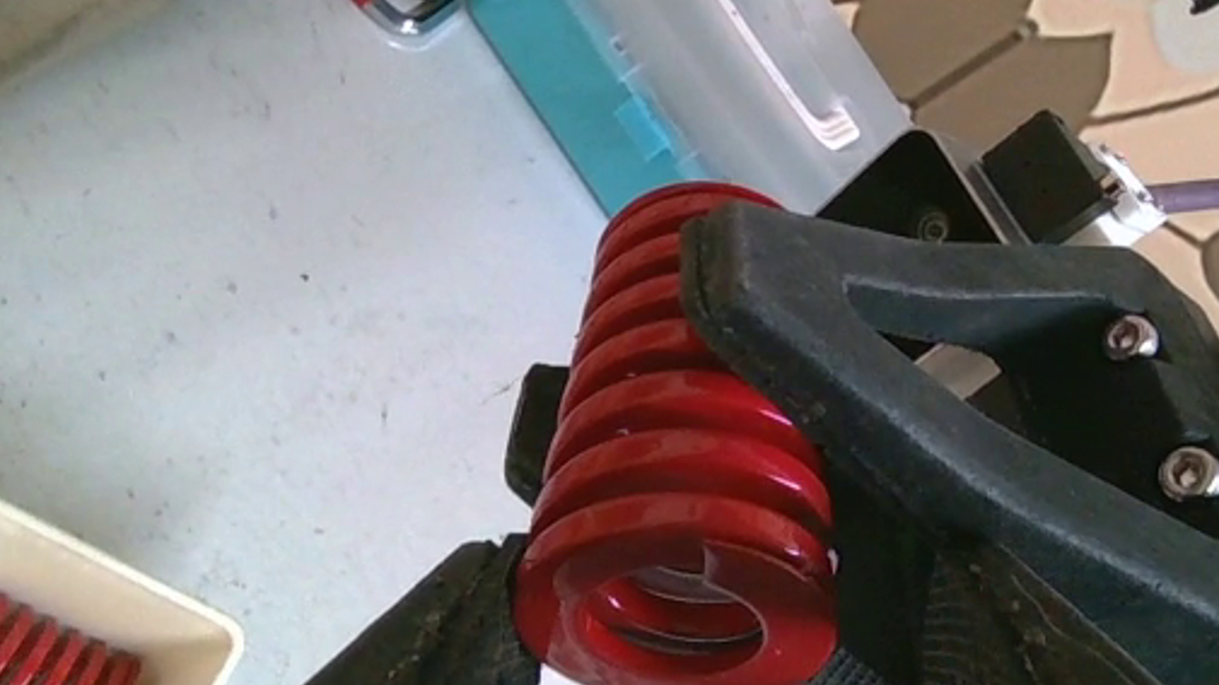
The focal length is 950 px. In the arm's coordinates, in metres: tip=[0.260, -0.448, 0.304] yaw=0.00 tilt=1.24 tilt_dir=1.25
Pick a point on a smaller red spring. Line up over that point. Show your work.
Smaller red spring: at (37, 666)
Where the gripper would land: (746, 597)
Gap right in the image ≈ -0.029 m
Gap up in the image ≈ 0.040 m (measured in the arm's xy plane; from this camera angle, the point appears below the landing spot)
Image right, in the arm's axes = (cos(yaw), sin(yaw)) = (cos(0.00), sin(0.00)) = (1.000, 0.000)
Image up, in the arm's axes = (-sin(yaw), cos(yaw)) = (0.000, 1.000)
Move = gap right × image right + gap up × image up = -0.029 × (1.000, 0.000) + 0.040 × (0.000, 1.000) = (-0.029, 0.040) m
Target = tip + move = (0.260, -0.448) + (-0.029, 0.040) = (0.231, -0.408) m
Distance to move = √((-0.029)² + 0.040²) = 0.049 m
Lined up before moving (within 0.02 m)? 0.049 ≥ 0.02, so no
